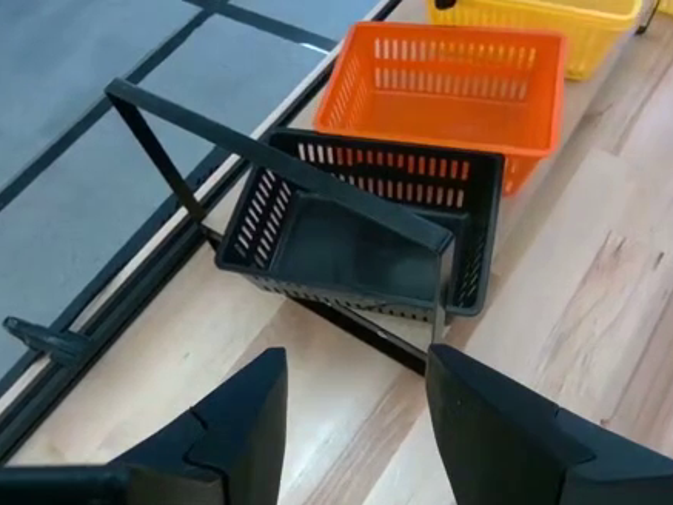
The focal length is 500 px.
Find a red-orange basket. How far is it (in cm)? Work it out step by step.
Position in the image: (453, 86)
Opposite edges: (342, 50), (560, 123)
Span in pixels = sqrt((560 - 342)^2 + (123 - 50)^2) = 230 px
True span: about 16.9 cm
Distance from the camera = focal length * true span / span in pixels = 500 * 16.9 / 230 = 36.7 cm
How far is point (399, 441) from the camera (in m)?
0.329
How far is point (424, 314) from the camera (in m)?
0.275
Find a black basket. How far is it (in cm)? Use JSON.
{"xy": [313, 253], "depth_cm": 36.6}
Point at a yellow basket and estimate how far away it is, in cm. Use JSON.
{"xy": [593, 22], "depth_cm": 35.3}
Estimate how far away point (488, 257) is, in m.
0.282
